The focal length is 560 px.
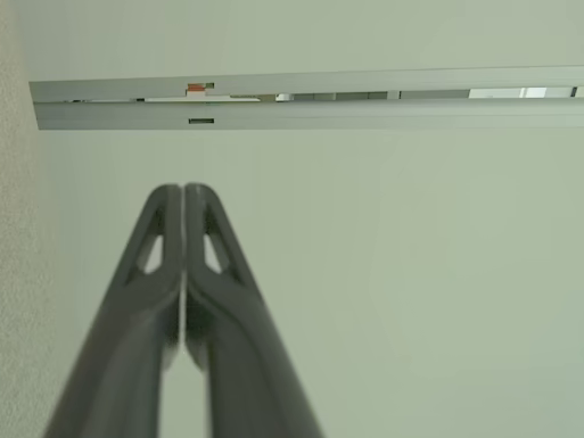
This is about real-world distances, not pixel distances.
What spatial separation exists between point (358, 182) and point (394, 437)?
61.6cm

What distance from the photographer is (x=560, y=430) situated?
122.8 centimetres

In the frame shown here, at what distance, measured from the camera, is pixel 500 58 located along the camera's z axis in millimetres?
724

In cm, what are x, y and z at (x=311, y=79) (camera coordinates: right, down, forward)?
(2.6, -18.0, 71.1)

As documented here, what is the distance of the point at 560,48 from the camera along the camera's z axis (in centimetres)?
72.6

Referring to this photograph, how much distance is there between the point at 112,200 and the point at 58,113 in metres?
0.156

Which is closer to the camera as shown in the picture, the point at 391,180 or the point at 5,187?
the point at 5,187

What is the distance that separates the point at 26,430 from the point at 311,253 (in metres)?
0.557

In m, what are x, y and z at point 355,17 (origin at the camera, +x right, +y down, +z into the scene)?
(0.076, -0.242, 0.671)

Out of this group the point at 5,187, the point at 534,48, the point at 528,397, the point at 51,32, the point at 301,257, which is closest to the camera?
the point at 5,187

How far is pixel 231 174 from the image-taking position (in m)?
0.778

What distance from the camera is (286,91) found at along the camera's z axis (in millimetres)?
719

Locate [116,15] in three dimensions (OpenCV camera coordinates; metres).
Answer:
(-0.208, -0.250, 0.629)

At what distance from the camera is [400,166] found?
31.57 inches

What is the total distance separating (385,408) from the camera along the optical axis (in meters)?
1.125

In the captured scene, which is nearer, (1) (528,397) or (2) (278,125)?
(2) (278,125)

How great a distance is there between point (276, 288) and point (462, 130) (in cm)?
35.9

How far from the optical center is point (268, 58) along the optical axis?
68.9 cm

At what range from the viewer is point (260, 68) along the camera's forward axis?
2.280 feet

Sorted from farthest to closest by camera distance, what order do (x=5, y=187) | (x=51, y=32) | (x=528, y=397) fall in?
(x=528, y=397) > (x=51, y=32) > (x=5, y=187)

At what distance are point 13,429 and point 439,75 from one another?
2.039 ft

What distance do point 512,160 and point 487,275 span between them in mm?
209

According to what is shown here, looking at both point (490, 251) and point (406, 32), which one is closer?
point (406, 32)
